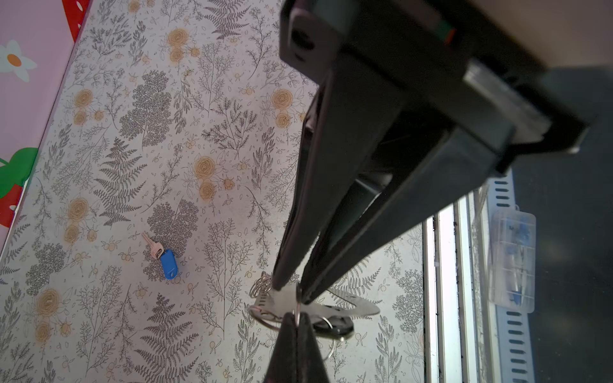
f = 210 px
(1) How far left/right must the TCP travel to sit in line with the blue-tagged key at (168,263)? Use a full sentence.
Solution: To be in line with the blue-tagged key at (168,263), the fingertips should slide 8.0 in to the left.
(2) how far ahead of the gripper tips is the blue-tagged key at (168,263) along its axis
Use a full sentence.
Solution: Looking down the gripper's axis, the fingertips are behind the blue-tagged key at (168,263) by 8.1 in.
